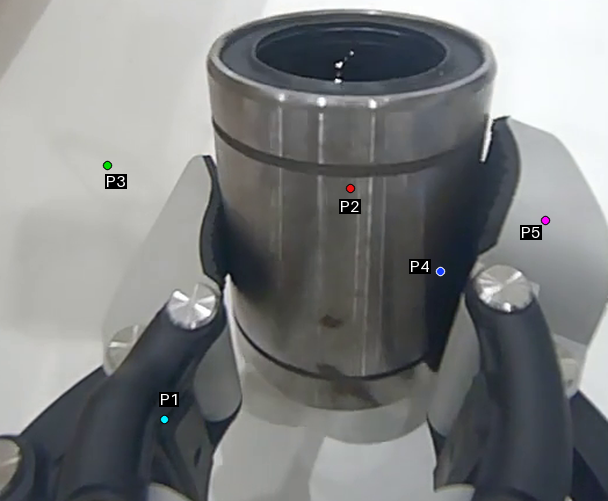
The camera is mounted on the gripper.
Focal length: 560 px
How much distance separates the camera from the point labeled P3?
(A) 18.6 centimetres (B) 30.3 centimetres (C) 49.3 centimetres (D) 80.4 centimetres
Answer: (A)
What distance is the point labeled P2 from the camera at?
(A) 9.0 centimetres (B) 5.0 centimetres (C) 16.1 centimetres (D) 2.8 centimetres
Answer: (A)
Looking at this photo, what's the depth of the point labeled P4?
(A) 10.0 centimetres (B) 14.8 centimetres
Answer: (A)
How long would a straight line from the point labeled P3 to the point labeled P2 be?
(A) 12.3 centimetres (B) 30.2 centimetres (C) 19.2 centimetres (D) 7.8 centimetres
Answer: (A)
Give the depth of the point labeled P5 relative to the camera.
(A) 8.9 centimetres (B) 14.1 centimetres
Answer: (A)
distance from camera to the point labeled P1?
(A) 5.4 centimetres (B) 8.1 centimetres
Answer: (B)
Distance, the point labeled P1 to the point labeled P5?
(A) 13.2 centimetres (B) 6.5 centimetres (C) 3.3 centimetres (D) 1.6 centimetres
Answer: (B)
